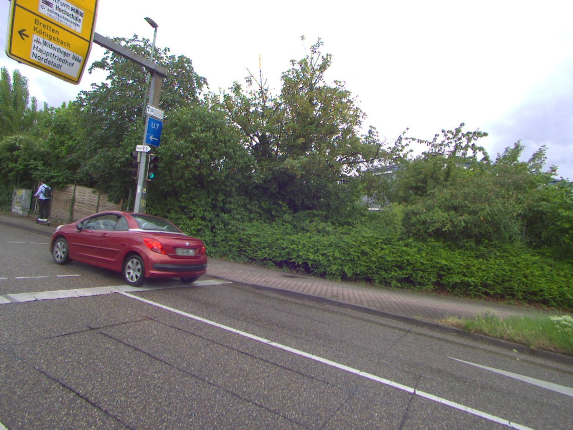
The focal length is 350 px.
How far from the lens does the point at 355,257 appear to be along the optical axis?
1165cm

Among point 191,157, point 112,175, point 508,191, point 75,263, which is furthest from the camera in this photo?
point 112,175

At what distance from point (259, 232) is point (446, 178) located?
8.13 m

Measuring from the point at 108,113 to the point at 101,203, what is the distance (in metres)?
4.13

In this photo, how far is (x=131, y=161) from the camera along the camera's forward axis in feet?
44.0

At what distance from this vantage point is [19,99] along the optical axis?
67.6 feet

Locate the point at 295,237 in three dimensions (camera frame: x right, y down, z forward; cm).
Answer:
(33, 73, 1217)

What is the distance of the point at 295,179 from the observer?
572 inches

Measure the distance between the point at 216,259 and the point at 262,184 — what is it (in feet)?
24.3

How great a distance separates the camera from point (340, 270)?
1185 cm

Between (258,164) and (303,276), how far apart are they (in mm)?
5330

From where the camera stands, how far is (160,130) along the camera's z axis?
41.5ft

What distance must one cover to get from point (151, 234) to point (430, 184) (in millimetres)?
11895

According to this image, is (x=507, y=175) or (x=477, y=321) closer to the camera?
(x=477, y=321)

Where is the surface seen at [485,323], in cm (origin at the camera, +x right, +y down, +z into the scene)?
(383, 200, 673)

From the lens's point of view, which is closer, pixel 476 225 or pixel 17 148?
pixel 476 225

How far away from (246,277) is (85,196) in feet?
37.1

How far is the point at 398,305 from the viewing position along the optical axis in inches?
329

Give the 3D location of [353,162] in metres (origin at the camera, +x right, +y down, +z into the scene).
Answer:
(3.45, -2.59, 18.32)

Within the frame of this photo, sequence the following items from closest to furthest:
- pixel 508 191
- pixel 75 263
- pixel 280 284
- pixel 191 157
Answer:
pixel 75 263
pixel 280 284
pixel 191 157
pixel 508 191

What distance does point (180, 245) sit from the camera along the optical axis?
6699 mm

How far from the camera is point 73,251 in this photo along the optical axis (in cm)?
782

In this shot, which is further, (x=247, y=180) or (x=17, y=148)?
(x=17, y=148)
